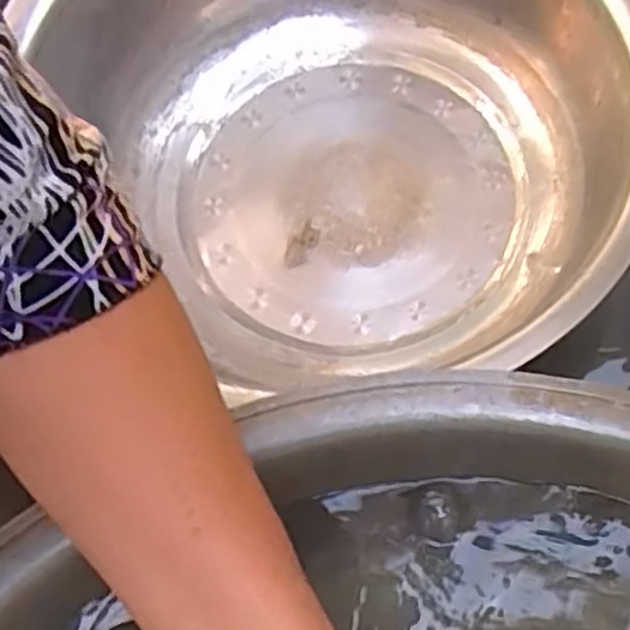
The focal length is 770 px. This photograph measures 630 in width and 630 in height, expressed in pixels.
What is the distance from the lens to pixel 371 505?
0.381 metres

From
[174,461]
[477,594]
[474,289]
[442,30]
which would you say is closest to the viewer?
[174,461]

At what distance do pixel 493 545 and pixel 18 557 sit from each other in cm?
21.3

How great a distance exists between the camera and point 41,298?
0.264 meters

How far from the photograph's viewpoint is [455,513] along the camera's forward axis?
1.214 ft

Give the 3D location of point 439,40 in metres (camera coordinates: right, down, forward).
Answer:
(0.101, -0.209, 0.616)

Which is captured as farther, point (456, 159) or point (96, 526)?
point (456, 159)

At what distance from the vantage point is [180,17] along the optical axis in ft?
2.066

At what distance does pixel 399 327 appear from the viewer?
1.806 ft

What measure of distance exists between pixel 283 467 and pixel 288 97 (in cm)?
36.3

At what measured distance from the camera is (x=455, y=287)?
1.806ft

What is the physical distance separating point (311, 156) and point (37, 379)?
1.270 ft

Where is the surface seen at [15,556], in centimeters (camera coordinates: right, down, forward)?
(-12.5, 10.6, 35.4)

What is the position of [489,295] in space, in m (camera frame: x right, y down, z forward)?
(0.125, -0.013, 0.538)

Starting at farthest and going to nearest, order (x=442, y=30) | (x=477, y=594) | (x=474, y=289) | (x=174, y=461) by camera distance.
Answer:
(x=442, y=30), (x=474, y=289), (x=477, y=594), (x=174, y=461)

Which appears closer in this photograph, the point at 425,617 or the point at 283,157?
the point at 425,617

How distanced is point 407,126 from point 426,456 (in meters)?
0.331

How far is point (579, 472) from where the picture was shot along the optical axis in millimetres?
352

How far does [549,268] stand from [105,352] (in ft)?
1.140

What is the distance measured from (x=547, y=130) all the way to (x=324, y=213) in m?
0.178

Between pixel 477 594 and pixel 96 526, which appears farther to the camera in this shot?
pixel 477 594

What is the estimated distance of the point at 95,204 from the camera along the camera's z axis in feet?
0.894

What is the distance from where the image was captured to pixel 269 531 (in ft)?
0.944
